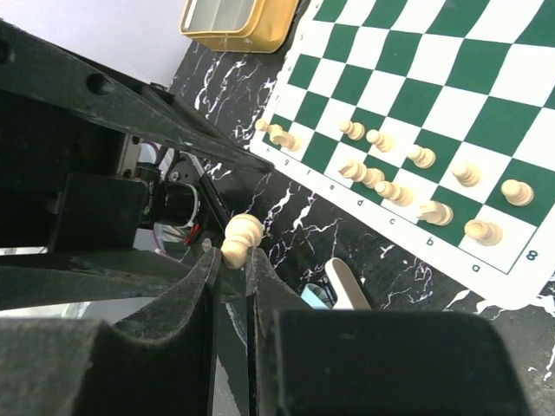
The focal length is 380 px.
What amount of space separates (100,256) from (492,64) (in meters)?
0.302

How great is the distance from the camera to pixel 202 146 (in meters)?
0.155

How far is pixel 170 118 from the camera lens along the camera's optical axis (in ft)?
0.505

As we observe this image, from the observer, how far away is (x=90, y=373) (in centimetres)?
3.3

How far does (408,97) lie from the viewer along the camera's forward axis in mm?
336

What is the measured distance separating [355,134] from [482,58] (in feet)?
0.374

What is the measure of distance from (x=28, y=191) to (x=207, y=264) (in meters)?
0.107

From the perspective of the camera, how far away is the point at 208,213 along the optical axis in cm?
51.9

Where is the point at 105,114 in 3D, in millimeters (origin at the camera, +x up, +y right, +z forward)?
(37, -68, 143)

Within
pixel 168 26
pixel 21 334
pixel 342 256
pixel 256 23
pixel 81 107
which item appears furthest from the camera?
pixel 168 26

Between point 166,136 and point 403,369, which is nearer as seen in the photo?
point 403,369

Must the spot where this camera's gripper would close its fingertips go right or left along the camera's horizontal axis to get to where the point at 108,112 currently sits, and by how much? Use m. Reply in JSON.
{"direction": "left", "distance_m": 0.049}

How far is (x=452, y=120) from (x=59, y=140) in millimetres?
279

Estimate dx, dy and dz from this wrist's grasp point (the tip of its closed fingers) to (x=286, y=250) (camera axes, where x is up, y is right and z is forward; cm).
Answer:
(-2.7, 2.7, 26.3)

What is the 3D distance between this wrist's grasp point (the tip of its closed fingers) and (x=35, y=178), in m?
0.093

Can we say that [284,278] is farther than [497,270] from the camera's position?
Yes

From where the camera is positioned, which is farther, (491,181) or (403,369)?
(491,181)

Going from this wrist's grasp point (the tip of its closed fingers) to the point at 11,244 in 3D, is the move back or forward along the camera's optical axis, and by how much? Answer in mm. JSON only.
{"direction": "forward", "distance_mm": 19}

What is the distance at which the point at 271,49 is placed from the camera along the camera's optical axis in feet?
1.541

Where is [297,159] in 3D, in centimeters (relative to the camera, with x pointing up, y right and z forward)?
(5.4, 2.1, 41.9)

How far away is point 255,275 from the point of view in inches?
4.27

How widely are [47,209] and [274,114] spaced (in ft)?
1.056

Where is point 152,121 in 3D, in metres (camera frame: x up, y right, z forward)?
(0.035, -0.051, 0.149)

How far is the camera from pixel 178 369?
0.055 metres

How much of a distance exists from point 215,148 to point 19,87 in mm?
74

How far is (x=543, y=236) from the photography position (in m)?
0.254

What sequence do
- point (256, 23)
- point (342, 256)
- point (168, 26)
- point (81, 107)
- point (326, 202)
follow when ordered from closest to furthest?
point (81, 107) < point (342, 256) < point (326, 202) < point (256, 23) < point (168, 26)
